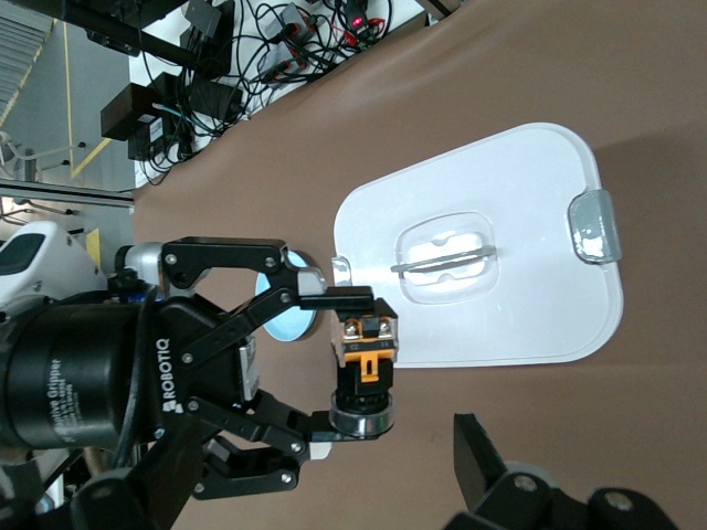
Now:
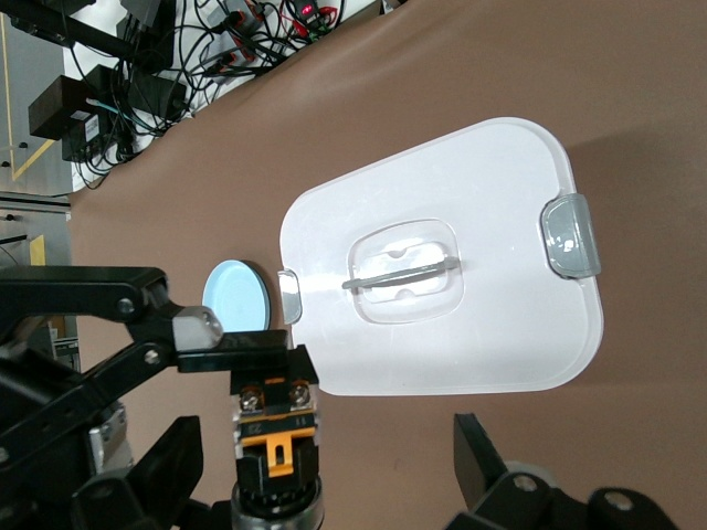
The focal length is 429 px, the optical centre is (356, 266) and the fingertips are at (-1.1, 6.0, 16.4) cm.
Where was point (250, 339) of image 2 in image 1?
[347, 289]
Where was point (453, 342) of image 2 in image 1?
[487, 320]
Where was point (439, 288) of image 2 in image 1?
[476, 273]
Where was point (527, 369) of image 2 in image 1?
[552, 343]
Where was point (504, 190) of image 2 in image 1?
[536, 187]
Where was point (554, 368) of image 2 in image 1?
[576, 342]
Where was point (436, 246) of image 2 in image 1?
[475, 236]
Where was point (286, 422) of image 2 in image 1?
[375, 344]
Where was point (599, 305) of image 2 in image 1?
[619, 287]
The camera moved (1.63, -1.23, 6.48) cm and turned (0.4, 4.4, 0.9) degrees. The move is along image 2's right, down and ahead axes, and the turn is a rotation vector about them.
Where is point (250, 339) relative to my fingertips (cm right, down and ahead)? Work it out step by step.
Same point in image 1: (347, 289)
Lens distortion: small
Without the rotation = (347, 289) rotated by (-0.4, -4.4, -0.9) degrees = (314, 293)
Disparity in x = 314 − 250 = 64 px
Pixels from centre = 314 − 356 = -42 px
Depth = (focal length × move right − pixels from centre × move ahead) / disparity = (429 × 1.63 − (-42) × 6.48) / 64 = (699.27 − (-272.16)) / 64 = 971.43 / 64 = 15.2 cm
Right of the camera = (x − centre x) × depth / focal length = (250 − 356) × 15.2 / 429 = -3.8 cm
Down from the camera = (y − centre y) × depth / focal length = (339 − 266) × 15.2 / 429 = 2.6 cm
Offset = (right, down, depth) − fingertips = (-3.8, 2.6, 15.2) − (-1.1, 6.0, 16.4) = (-2.7, -3.4, -1.2) cm
Between the fingers? no
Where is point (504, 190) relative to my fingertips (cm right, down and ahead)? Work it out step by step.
Same point in image 1: (536, 187)
Lens distortion: small
Without the rotation = (536, 187) rotated by (-0.4, -4.4, -0.9) degrees = (497, 190)
Disparity in x = 497 − 504 = -7 px, too small to triangulate
Depth ≈ 35.9 cm
Right of the camera = (x − centre x) × depth / focal length = (504 − 356) × 35.9 / 429 = 12.4 cm
Down from the camera = (y − centre y) × depth / focal length = (190 − 266) × 35.9 / 429 = -6.4 cm
Offset = (right, down, depth) − fingertips = (12.4, -6.4, 35.9) − (-1.1, 6.0, 16.4) = (13.5, -12.4, 19.5) cm
Between the fingers? no
